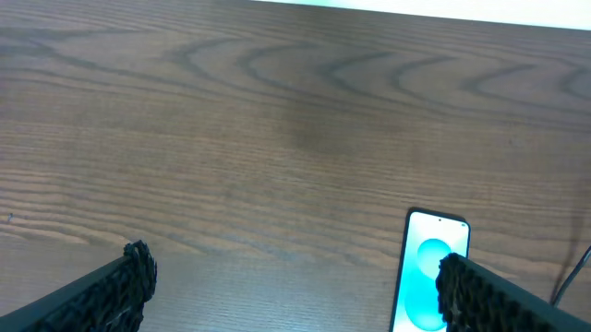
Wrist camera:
Would lining up on the phone at (436, 230) mean heading right?
yes
Along the tool's pointing axis, how far past the tip is the phone at (436, 230)? Tell me briefly.
Something like 8.5 in.
